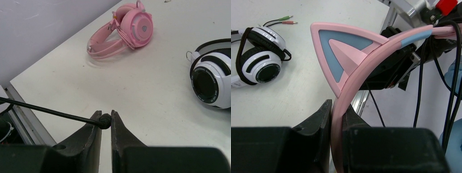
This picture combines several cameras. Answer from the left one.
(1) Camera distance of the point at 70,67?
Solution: Along the camera's viewing axis, the point at 70,67 is 59.9 cm out.
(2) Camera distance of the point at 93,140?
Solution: Along the camera's viewing axis, the point at 93,140 is 9.3 cm out.
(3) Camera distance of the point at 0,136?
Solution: Along the camera's viewing axis, the point at 0,136 is 42.1 cm out.
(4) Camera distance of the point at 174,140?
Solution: Along the camera's viewing axis, the point at 174,140 is 30.4 cm out.
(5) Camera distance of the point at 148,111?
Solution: Along the camera's viewing axis, the point at 148,111 is 36.6 cm out.
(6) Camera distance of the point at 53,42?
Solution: Along the camera's viewing axis, the point at 53,42 is 76.7 cm out.
